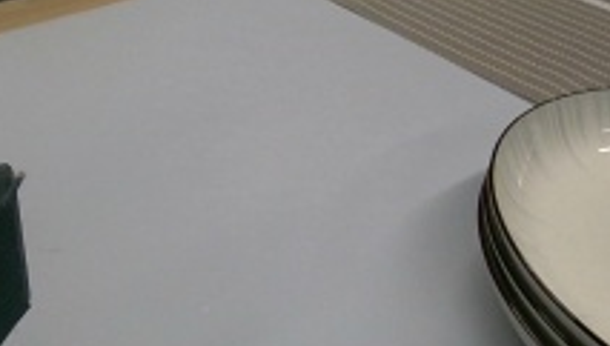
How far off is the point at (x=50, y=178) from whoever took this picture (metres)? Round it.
0.29
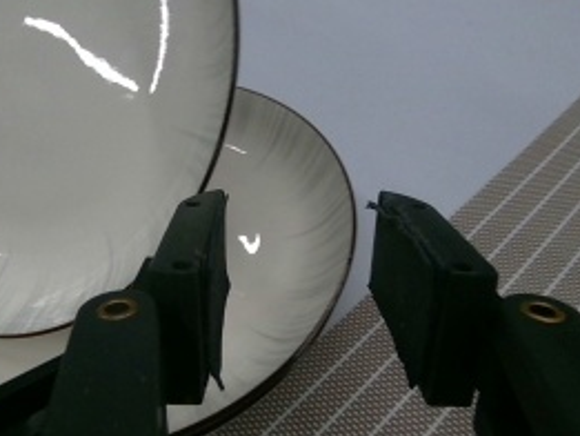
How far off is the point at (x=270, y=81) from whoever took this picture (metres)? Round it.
0.31
